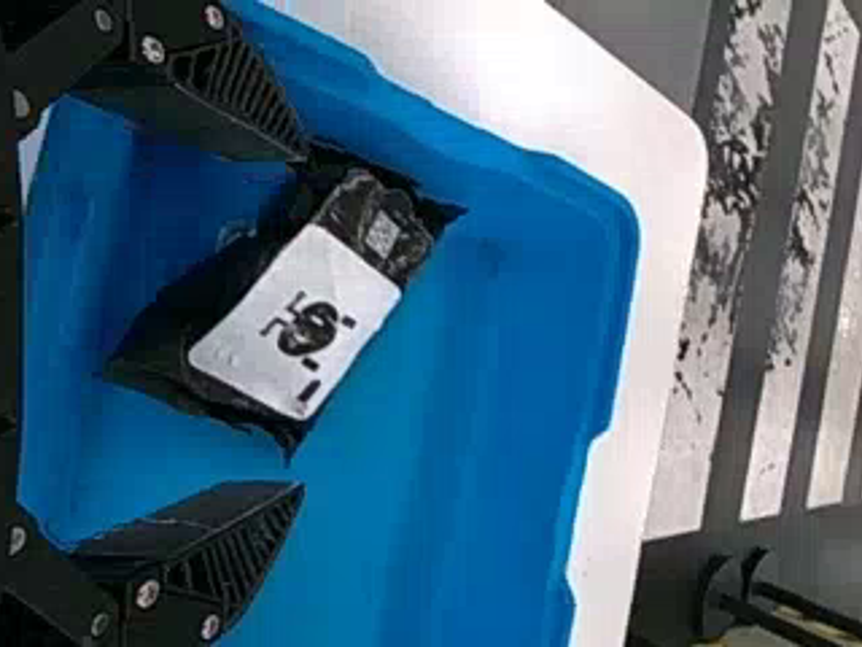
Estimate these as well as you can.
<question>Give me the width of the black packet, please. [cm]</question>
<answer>6.3 centimeters.</answer>
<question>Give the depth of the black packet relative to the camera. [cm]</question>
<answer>21.2 centimeters.</answer>
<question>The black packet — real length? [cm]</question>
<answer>11.7 centimeters.</answer>
